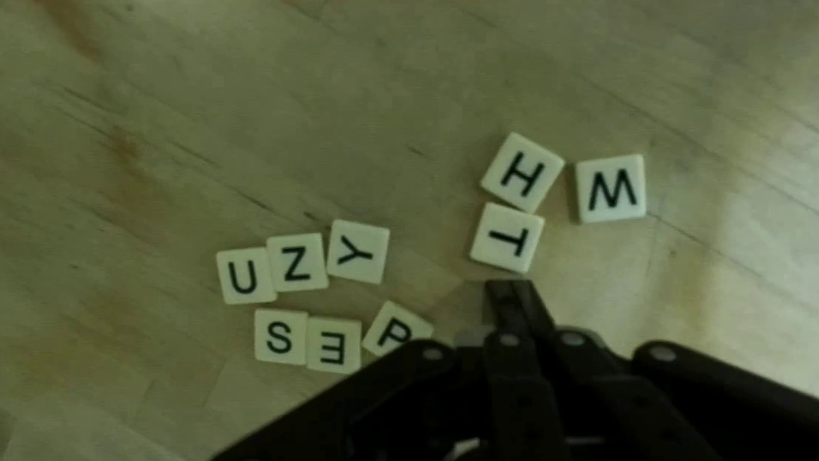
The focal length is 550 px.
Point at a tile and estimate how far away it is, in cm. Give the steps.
Position in the image: (523, 171)
Edge pixels: (506, 201), (539, 145)
Span in the image = sqrt((539 - 506)**2 + (201 - 145)**2) = 65 px
Physical span ~ 1.9 cm
Depth = focal length * physical span / span in the image = 550 * 1.9 / 65 = 16.1 cm
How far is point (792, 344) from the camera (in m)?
0.168
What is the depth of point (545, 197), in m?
0.169
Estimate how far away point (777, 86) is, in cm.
15.3
